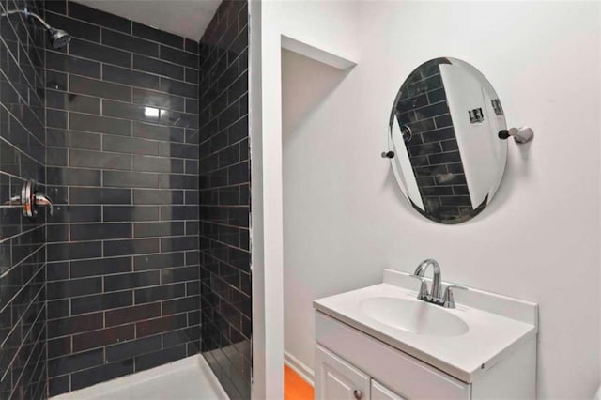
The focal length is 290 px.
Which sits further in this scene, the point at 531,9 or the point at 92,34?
the point at 92,34

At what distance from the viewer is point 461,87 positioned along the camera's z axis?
123cm

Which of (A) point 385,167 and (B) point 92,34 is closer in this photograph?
(A) point 385,167

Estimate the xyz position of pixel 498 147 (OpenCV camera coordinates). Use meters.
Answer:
(0.75, -0.20, 1.12)

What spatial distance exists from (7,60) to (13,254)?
0.71m

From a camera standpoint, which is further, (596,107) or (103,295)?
(103,295)

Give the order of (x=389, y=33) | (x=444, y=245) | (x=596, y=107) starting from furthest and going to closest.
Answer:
(x=389, y=33) → (x=444, y=245) → (x=596, y=107)

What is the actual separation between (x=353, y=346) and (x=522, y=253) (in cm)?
70

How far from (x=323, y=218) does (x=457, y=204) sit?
35.8 inches

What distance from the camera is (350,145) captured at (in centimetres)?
178

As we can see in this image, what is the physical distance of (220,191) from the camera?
189cm

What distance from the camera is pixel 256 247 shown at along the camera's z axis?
57.4 inches

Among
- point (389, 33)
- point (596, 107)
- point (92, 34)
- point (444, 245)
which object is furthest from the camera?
point (92, 34)

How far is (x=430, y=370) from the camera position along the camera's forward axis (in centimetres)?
83

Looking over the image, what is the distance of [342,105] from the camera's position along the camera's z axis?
1.83 m

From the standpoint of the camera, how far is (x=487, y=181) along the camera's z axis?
3.78 feet

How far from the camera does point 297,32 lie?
1.52 metres

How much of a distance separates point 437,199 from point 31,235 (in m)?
1.94

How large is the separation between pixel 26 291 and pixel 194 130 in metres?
1.41

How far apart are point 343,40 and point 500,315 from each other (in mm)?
1563

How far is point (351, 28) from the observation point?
5.71 ft

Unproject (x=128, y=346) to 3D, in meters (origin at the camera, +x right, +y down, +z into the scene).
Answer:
(-1.18, 1.01, 2.02)

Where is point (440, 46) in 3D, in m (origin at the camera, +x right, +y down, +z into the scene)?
(0.63, -0.69, 1.33)
